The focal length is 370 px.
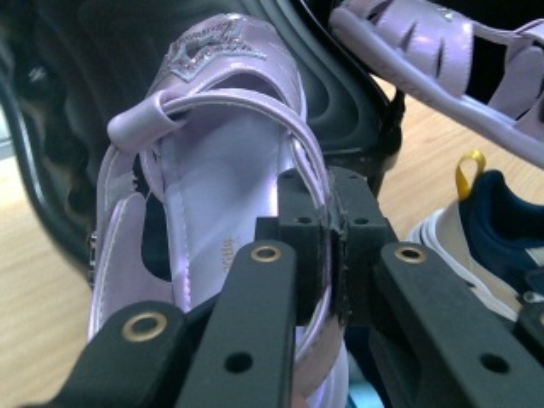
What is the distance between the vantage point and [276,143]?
14.3cm

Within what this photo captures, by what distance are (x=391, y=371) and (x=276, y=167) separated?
3.44 inches

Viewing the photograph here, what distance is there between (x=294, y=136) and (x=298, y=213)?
0.040m

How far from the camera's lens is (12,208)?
368mm

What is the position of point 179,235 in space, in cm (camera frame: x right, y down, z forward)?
(-3.3, 1.1, 13.6)

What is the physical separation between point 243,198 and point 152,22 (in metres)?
0.215

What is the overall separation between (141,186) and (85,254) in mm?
71

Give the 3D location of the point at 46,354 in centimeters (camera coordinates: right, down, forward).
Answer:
(-15.9, 10.6, 26.7)

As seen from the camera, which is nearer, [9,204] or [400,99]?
[400,99]

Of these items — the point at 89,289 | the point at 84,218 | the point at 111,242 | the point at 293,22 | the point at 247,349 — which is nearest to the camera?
the point at 247,349

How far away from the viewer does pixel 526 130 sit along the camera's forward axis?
7.83 inches

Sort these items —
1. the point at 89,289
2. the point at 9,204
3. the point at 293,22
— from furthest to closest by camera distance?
the point at 9,204
the point at 293,22
the point at 89,289

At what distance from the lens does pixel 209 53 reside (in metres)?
0.128

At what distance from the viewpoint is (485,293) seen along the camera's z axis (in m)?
0.286

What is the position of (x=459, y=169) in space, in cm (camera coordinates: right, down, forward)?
(15.1, -2.8, 28.6)

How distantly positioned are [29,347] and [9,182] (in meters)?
0.203

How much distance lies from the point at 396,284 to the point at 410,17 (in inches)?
6.94

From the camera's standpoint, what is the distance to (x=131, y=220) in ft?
0.421

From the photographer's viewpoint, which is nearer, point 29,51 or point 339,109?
point 29,51

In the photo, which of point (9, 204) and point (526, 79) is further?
point (9, 204)

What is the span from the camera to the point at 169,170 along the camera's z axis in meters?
0.146

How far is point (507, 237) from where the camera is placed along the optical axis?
0.264 meters

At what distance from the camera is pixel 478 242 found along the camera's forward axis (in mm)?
271
